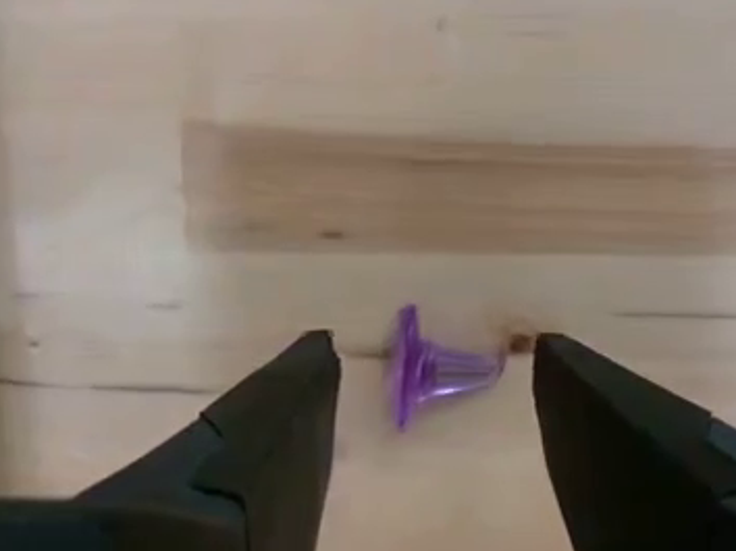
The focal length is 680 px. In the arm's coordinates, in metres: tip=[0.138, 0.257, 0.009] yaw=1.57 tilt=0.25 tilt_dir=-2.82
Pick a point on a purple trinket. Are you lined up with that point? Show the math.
Purple trinket: pixel (437, 373)
Spot straight below the gripper: (444, 340)
Offset right in the image ≈ -0.001 m
Offset up in the image ≈ -0.006 m
Image right, in the arm's axes = (cos(yaw), sin(yaw)) = (cos(1.57), sin(1.57)) = (0.001, 1.000)
Image up, in the arm's axes = (-sin(yaw), cos(yaw)) = (-1.000, 0.001)
Move = offset right * image right + offset up * image up = -0.001 * (0.001, 1.000) + (-0.006) * (-1.000, 0.001) = (0.006, -0.001) m
New position = tip + move = (0.138, 0.257) + (0.006, -0.001) = (0.144, 0.256) m
Distance to move = sqrt(0.006^2 + (-0.001)^2) = 0.006 m
Lined up (within 0.02 m)? 0.006 < 0.02, so yes
